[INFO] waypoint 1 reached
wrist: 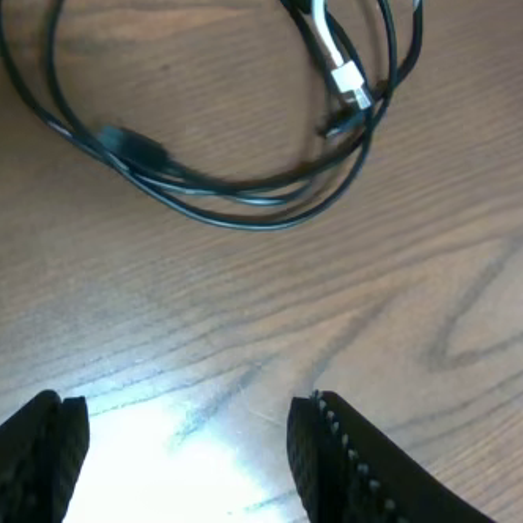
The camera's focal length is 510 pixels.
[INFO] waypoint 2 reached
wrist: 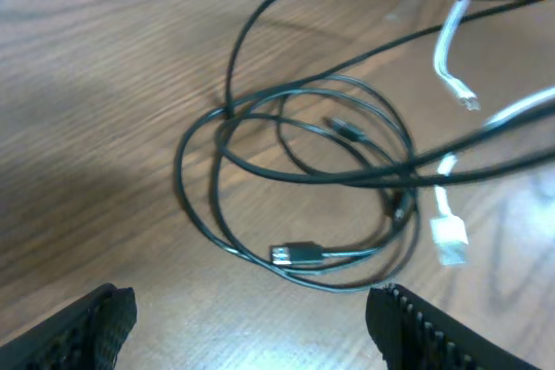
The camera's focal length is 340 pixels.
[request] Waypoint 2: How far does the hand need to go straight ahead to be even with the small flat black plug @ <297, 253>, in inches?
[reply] Roughly 5.5 inches
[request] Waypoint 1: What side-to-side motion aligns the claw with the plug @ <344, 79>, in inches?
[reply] 3.5 inches right
